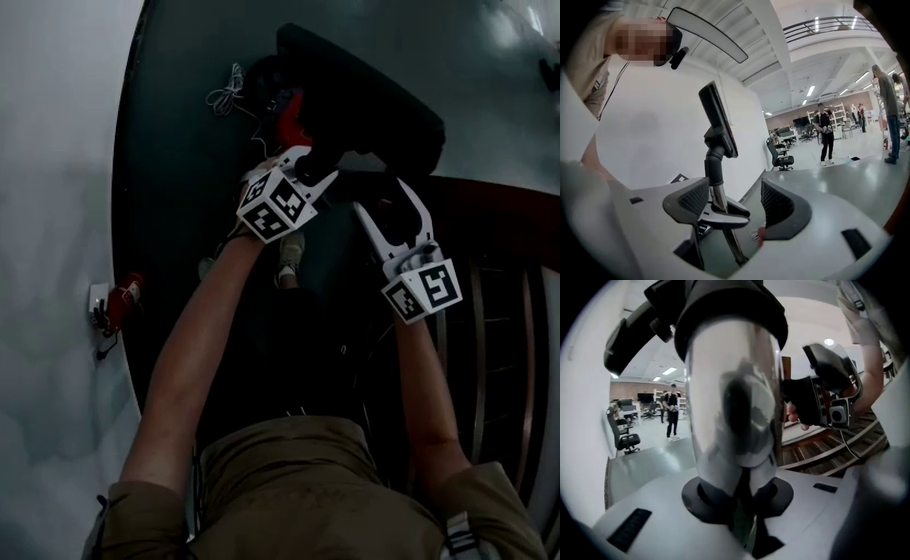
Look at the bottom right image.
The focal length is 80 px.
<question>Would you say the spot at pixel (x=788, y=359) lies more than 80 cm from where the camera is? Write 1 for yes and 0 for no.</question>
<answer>0</answer>
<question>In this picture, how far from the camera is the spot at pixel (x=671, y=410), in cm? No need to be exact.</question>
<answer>Close to 216 cm.</answer>
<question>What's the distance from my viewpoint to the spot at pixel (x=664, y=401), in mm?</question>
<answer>2116 mm from the camera.</answer>
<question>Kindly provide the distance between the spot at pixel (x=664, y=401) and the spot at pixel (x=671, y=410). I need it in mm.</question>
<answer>About 391 mm apart.</answer>
